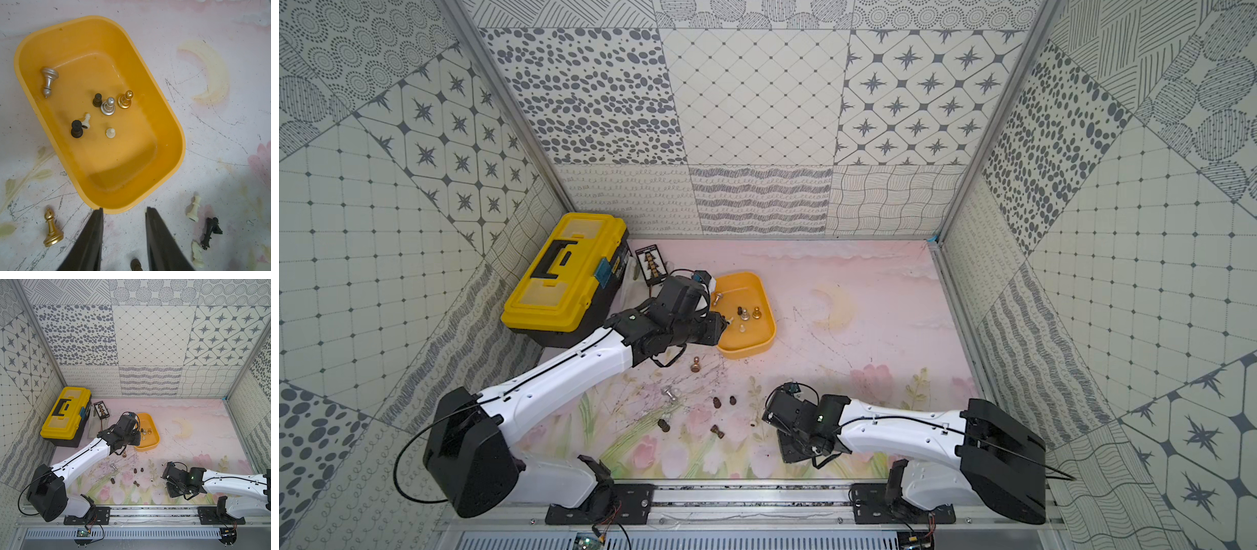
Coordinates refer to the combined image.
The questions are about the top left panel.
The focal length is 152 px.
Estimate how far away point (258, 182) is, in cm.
32.4
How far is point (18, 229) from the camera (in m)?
0.21
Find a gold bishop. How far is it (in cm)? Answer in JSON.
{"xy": [52, 228], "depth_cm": 20.4}
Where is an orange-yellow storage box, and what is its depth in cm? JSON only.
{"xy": [122, 159], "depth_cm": 25.7}
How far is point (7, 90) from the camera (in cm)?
23.6
